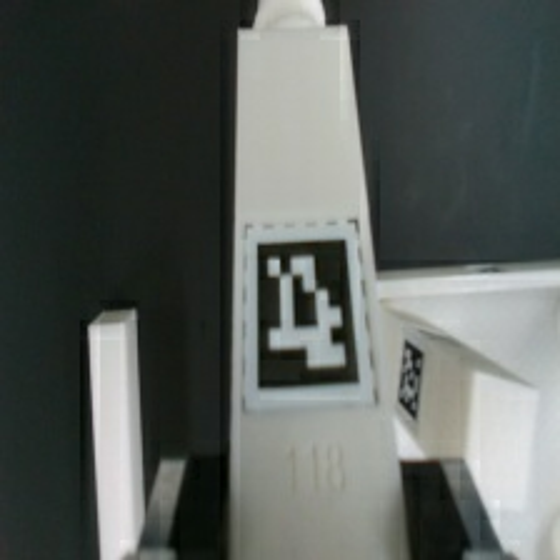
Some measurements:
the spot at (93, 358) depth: 22.8 cm
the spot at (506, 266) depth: 29.6 cm
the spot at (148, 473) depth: 26.7 cm
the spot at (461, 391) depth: 16.9 cm
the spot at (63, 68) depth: 24.5 cm
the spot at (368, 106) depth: 27.3 cm
